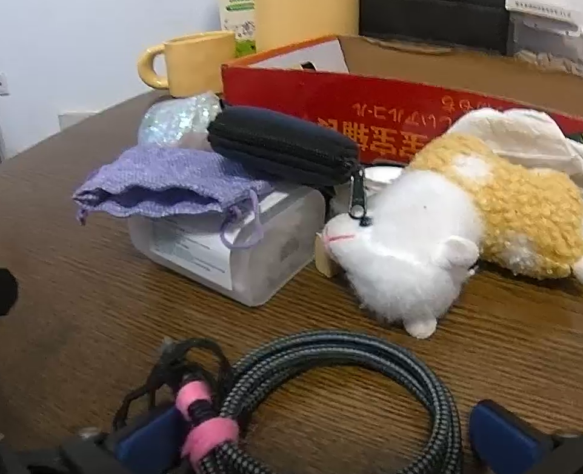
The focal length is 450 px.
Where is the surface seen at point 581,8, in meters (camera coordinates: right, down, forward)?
(0.428, -0.373, 0.524)

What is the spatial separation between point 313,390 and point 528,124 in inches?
6.83

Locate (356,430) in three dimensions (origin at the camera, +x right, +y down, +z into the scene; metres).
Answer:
(0.022, 0.066, 0.145)

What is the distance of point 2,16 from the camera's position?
3.889 ft

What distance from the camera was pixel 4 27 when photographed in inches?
47.38

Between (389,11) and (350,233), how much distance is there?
1.750ft

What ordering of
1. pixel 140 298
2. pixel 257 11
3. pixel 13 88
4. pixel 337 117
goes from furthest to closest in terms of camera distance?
pixel 13 88 > pixel 257 11 > pixel 337 117 > pixel 140 298

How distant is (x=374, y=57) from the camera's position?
50.1 centimetres

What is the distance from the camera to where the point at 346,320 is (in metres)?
0.192

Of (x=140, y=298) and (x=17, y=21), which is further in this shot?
(x=17, y=21)

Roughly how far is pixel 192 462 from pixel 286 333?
0.262 feet

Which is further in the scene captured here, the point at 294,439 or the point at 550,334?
the point at 550,334

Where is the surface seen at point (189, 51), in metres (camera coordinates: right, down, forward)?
(-0.129, -0.233, 0.520)

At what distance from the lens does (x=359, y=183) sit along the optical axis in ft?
0.628

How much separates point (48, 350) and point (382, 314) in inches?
6.08

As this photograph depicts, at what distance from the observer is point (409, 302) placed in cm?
16.8

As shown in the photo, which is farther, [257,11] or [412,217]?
[257,11]

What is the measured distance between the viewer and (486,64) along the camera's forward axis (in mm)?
439

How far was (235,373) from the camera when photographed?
0.150 meters

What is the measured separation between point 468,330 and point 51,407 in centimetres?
18.2

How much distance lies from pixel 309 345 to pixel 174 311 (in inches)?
2.91

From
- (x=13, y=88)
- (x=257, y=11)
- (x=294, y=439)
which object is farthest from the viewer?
(x=13, y=88)

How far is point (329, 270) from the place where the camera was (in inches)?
8.38
